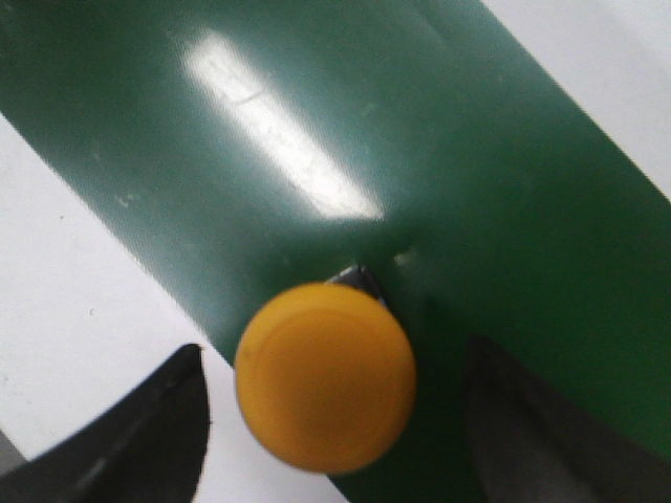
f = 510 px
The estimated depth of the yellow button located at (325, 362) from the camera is 0.108 m.
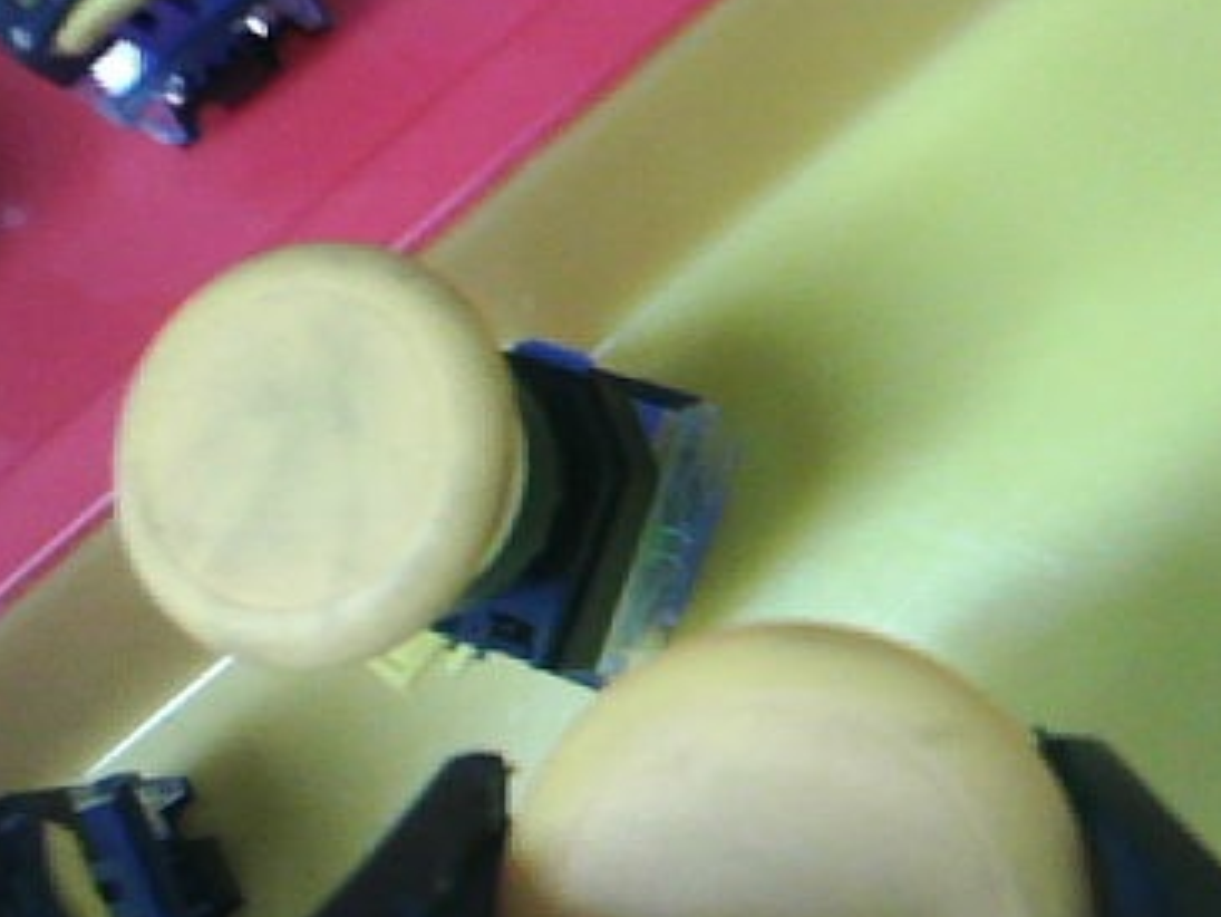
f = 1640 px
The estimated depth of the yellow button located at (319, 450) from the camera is 0.143 m.
